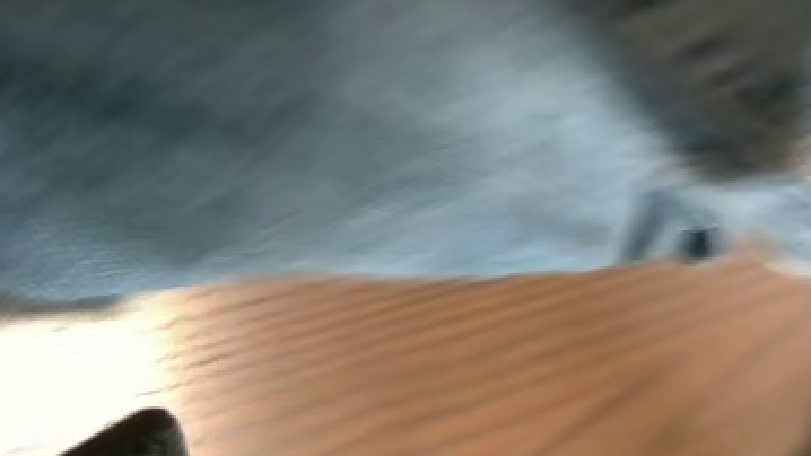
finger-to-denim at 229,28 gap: 0.063 m
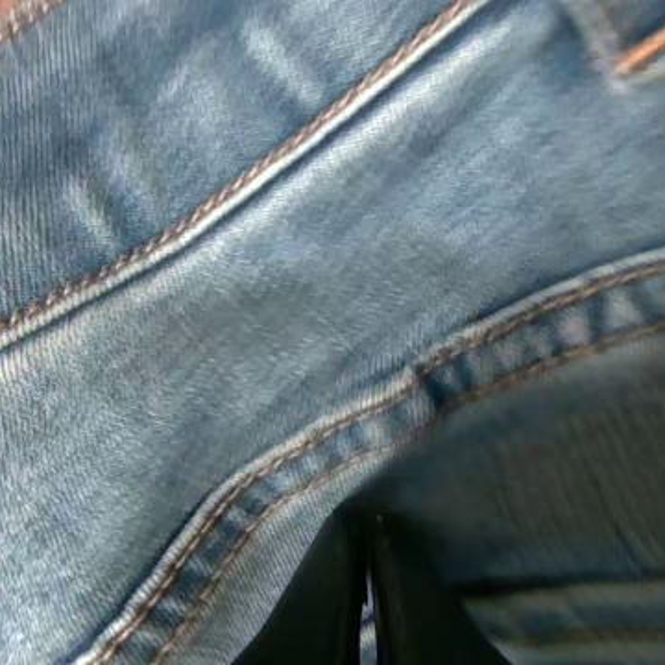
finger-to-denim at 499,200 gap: 0.066 m
